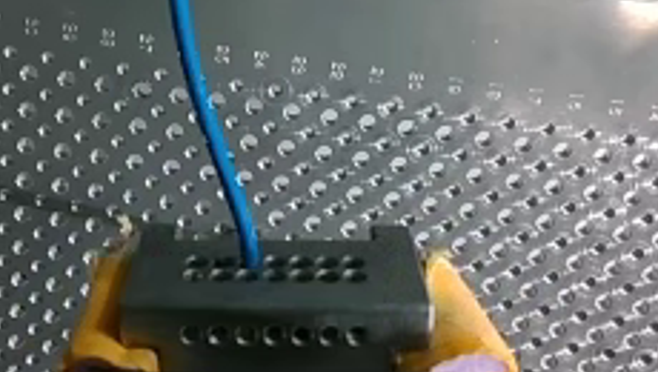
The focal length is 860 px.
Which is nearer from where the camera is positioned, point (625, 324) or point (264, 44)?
point (264, 44)

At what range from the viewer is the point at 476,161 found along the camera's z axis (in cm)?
45.5

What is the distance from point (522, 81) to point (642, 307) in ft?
0.475

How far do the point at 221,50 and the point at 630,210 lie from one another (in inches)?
8.97

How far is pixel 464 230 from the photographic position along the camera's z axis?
0.468m

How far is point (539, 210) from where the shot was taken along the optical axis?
46.4cm

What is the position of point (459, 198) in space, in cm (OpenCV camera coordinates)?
(6.8, 0.7, 46.2)

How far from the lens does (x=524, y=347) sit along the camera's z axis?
49.0 centimetres

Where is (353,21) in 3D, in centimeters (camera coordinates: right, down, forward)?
(1.2, -8.2, 43.1)

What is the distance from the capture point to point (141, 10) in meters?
0.430

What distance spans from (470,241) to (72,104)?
22.4 cm

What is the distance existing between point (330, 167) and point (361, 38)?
0.070 m

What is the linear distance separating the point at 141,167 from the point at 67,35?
79 millimetres

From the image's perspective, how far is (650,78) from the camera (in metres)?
0.441

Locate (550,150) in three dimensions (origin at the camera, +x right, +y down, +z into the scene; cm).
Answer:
(11.3, -1.9, 45.3)

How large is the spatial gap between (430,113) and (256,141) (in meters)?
0.092

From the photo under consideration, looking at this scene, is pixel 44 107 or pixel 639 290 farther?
pixel 639 290

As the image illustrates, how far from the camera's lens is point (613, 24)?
16.99 inches

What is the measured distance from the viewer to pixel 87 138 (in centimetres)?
45.4

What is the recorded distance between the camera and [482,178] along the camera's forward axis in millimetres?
459
